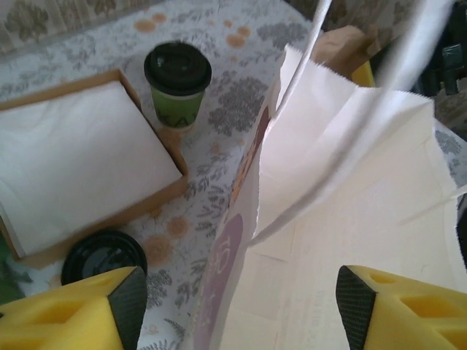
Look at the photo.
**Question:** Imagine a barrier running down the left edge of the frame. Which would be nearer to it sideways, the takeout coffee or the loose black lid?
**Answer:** the loose black lid

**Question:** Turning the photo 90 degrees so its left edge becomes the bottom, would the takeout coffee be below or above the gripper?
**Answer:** below

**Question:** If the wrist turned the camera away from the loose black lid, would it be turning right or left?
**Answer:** right

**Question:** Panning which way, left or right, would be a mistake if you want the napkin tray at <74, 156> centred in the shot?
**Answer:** right

